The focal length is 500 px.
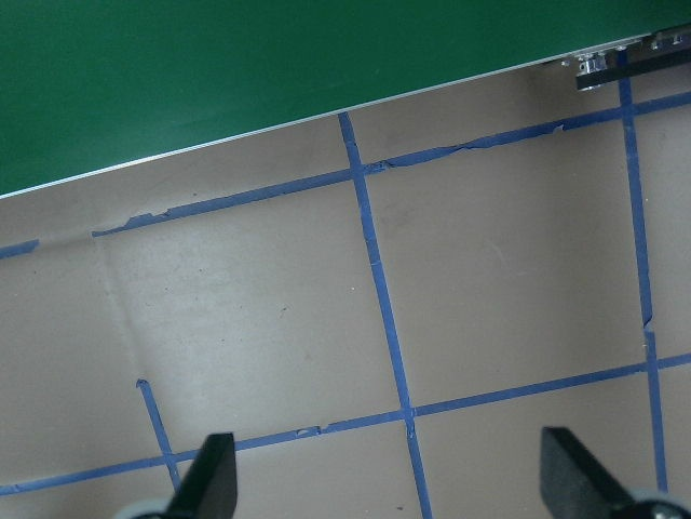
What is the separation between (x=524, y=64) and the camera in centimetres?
35.5

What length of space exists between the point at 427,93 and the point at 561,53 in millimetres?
114

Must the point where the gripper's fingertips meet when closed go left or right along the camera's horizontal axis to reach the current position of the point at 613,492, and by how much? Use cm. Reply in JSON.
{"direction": "right", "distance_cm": 4.7}

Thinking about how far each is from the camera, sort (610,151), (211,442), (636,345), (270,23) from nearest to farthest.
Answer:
(211,442) < (270,23) < (610,151) < (636,345)

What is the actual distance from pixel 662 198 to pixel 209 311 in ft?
1.394

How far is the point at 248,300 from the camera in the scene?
1.548 ft

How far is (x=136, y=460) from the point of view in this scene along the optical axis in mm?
509

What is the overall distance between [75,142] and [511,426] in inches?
18.08

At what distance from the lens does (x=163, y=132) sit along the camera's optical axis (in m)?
0.370

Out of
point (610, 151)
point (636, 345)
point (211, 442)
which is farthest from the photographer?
point (636, 345)

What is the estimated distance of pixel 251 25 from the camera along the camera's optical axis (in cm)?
35.5

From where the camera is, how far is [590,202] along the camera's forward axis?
1.471 feet

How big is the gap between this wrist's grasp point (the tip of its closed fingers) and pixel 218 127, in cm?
27.9

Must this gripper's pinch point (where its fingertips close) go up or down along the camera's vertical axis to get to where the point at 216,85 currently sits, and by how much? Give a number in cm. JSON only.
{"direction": "up", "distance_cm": 18.3}

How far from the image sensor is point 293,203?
45.3cm

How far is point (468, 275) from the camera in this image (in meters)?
0.464

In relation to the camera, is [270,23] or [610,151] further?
[610,151]

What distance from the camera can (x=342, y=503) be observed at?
1.691 feet

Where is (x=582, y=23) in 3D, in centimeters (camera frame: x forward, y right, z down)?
(34.9, 16.4, -16.5)

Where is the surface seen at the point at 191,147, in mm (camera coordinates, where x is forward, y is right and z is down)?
(371, -115, -83)

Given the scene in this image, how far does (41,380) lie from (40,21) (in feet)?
1.079

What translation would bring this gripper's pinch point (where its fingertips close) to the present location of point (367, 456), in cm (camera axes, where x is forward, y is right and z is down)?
(34.4, 0.8, 14.0)

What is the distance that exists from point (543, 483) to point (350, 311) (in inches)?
13.16

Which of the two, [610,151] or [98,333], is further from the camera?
[98,333]

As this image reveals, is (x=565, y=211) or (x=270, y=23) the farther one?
(x=565, y=211)

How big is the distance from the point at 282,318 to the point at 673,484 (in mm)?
430

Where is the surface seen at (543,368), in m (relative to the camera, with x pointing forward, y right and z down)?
(0.482, 0.188, 0.104)
